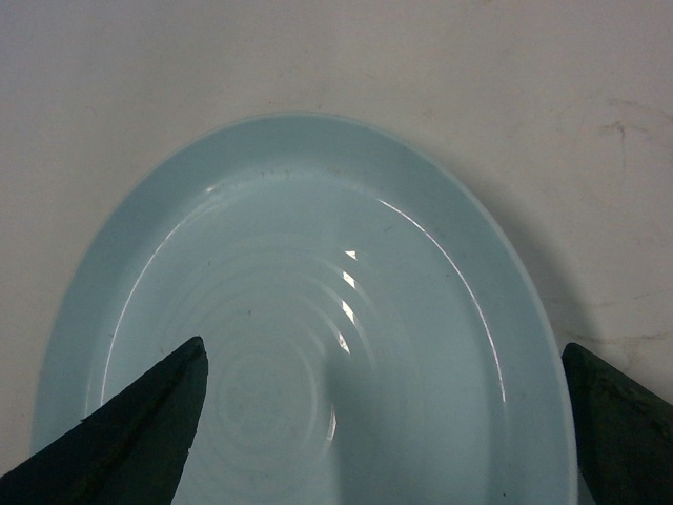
Is the gap between the fingertips and the tray smaller than 5 cm? Answer yes or no. Yes
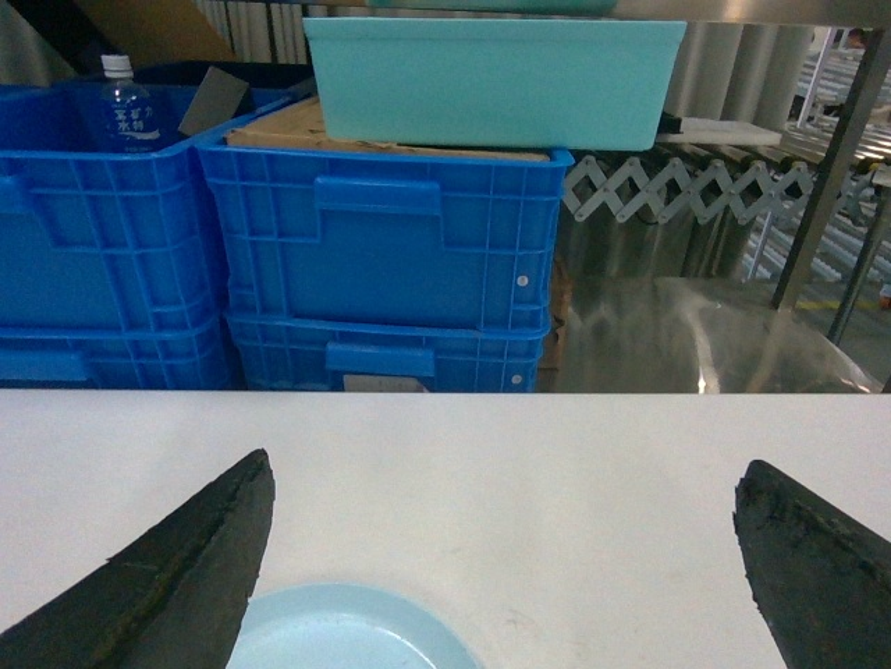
Is the gap between the fingertips and the blue tray at (350, 634) smaller than 10 cm? Answer yes or no. No
